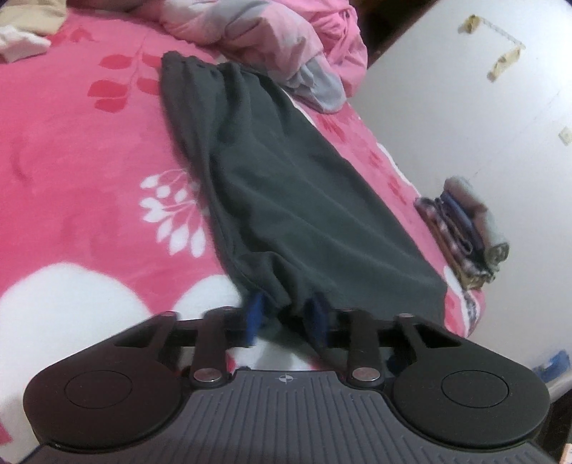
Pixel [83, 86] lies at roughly 0.179 m from the camera.
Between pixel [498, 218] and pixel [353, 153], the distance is 1.133 m.
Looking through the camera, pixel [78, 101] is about 0.165 m away.
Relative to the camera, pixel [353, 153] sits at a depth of 0.563 m.
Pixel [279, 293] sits 0.141 m from the camera.
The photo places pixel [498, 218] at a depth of 1.110 m.
